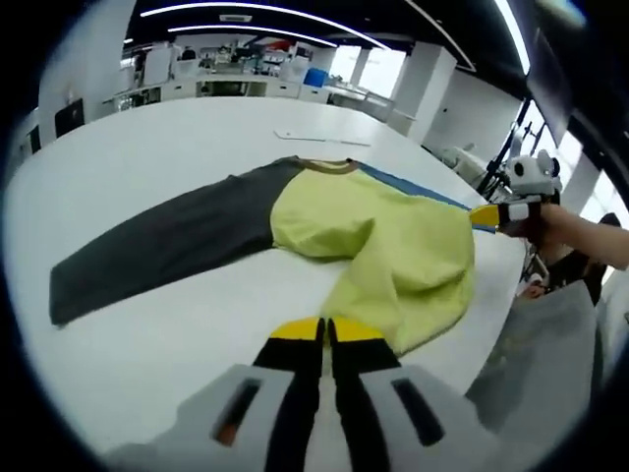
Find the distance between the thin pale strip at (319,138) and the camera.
Approximately 52.0 cm.
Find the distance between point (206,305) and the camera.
Approximately 15.2 cm.
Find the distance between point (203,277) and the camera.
Approximately 16.9 cm.
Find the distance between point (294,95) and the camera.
Approximately 201.5 cm.
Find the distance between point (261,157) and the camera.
Approximately 36.3 cm.
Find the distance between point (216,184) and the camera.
Approximately 26.6 cm.
